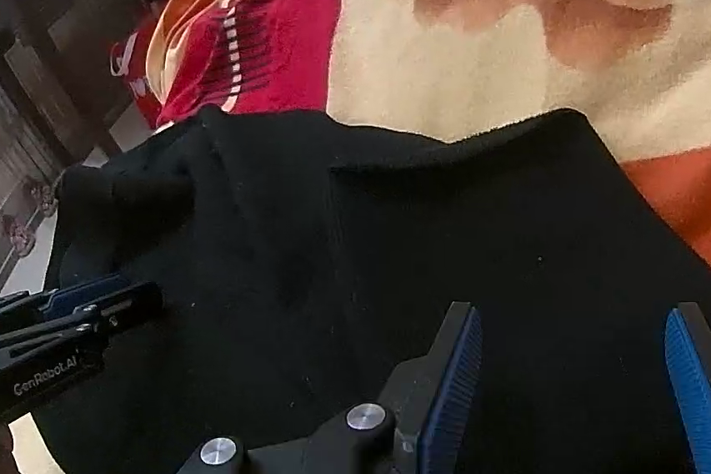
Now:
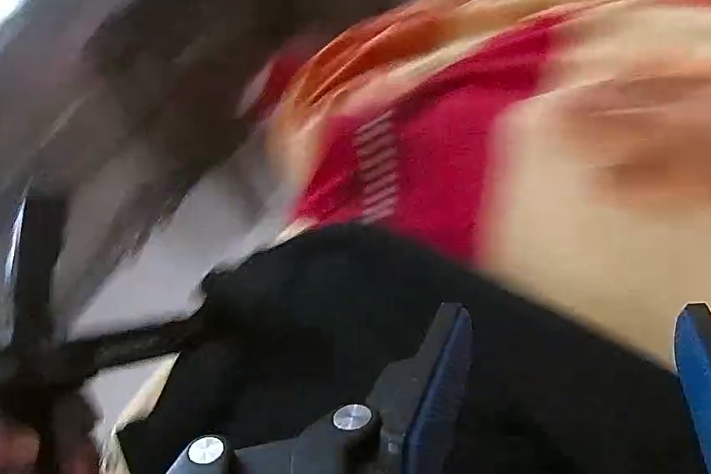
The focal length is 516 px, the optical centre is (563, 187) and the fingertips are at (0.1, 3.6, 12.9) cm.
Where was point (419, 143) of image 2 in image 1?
[269, 18]
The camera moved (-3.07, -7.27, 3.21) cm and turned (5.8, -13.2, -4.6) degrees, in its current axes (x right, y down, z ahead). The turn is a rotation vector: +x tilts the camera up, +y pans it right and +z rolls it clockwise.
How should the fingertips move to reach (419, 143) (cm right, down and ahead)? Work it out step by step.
Match in image 1: (269, 18)
Lens distortion: too large to triangulate
Estimated depth ≈ 34.1 cm
Right of the camera ≈ -9.8 cm
Down from the camera ≈ -3.0 cm
Offset = (right, down, depth) - fingertips = (-9.8, -3.0, 34.1) - (0.1, 3.6, 12.9) = (-9.9, -6.6, 21.2) cm
Would closing now pinch that exact spot? no
